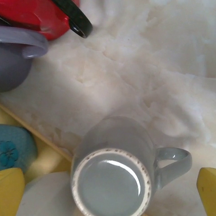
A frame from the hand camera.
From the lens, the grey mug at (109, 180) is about 11.5 cm away.
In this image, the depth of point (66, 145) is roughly 22.3 cm.
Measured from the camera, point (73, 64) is 22.0 cm away.
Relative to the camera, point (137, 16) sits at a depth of 21.0 cm.
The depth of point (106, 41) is 21.5 cm.
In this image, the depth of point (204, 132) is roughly 20.4 cm.
